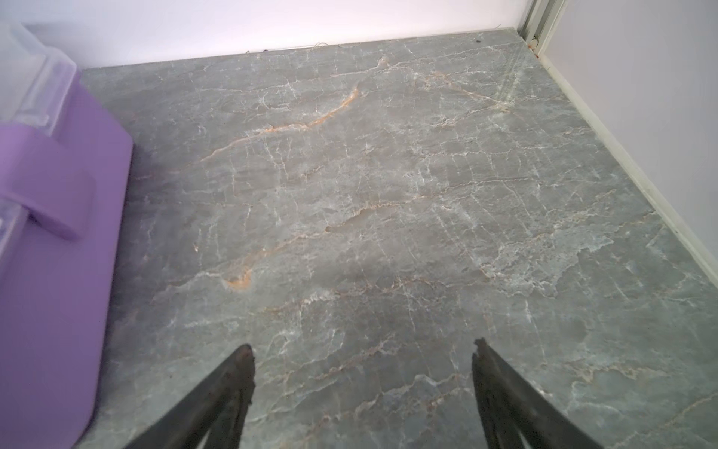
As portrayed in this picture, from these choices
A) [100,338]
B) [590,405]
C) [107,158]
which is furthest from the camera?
[107,158]

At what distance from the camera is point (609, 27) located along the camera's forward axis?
257 millimetres

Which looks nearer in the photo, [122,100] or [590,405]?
[590,405]

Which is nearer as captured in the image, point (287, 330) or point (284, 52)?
point (287, 330)

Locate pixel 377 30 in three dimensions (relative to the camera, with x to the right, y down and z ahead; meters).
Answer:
(0.023, -0.225, 0.322)

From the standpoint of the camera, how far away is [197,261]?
0.189 metres

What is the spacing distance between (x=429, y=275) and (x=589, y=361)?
0.094 metres

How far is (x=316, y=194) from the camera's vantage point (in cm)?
21.3

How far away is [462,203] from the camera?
0.198 metres

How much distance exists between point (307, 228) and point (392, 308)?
0.279ft

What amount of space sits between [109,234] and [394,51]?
340 millimetres

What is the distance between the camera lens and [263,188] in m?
0.221

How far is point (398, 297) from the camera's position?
0.165 metres

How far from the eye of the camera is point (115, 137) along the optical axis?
0.747 feet

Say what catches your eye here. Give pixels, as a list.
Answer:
- angled purple toolbox (58, 232)

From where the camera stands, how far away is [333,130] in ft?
0.829

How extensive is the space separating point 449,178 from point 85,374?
26.7 centimetres

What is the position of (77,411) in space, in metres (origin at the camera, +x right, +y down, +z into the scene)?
(-0.151, 0.096, 0.135)
